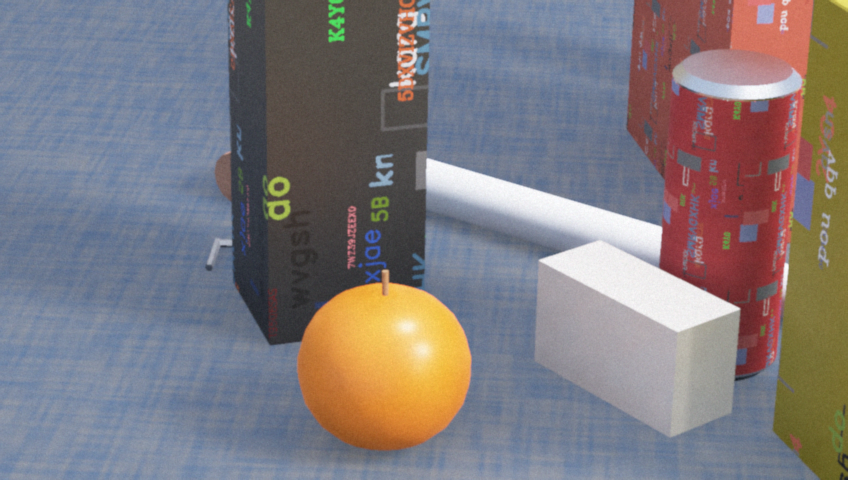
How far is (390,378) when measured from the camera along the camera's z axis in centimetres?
83.4

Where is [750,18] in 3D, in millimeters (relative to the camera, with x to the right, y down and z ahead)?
(151, -103, 1009)

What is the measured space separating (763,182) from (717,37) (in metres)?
0.159

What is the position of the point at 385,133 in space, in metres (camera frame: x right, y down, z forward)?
(-0.016, -0.045, 0.929)

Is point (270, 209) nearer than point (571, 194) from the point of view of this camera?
Yes

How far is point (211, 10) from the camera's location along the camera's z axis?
1.377 m

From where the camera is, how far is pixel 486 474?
855 millimetres

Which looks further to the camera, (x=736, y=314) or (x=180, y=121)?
(x=180, y=121)

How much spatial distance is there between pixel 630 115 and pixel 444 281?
0.218m

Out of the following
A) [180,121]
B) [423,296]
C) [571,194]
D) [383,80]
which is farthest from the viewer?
[180,121]

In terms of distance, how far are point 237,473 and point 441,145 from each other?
360 mm

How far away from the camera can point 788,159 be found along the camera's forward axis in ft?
2.935

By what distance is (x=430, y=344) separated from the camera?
0.841 metres

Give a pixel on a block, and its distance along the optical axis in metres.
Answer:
[636,337], 0.886 metres

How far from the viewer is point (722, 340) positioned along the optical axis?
88.4 centimetres

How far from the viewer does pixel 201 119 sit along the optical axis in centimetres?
120.2

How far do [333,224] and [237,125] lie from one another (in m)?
0.066

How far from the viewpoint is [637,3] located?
1.161 metres
